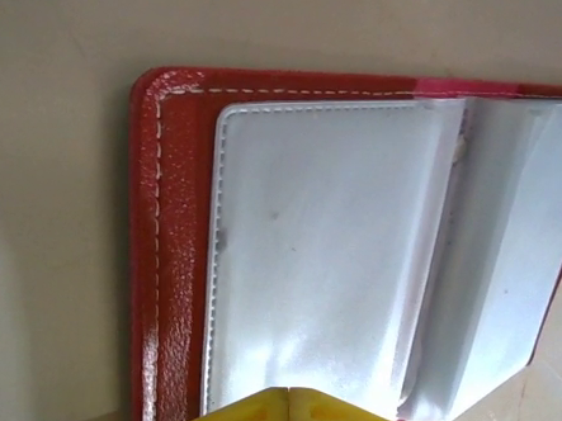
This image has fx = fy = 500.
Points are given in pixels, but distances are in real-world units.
The spot at pixel x=371, y=272 lies at a distance from the spot at pixel x=439, y=166 of about 2.8 cm.
The segment joining the spot at pixel x=287, y=343 and the spot at pixel x=419, y=99 has a length of 5.4 cm.
From the camera's viewpoint, the closer of the spot at pixel x=166, y=119 and the spot at pixel x=419, y=99 is the spot at pixel x=166, y=119.
Looking through the camera, the spot at pixel x=287, y=343 is about 9.8 cm away.
Comparing the spot at pixel x=371, y=272 with the spot at pixel x=157, y=247, the object at greater depth is the spot at pixel x=371, y=272.
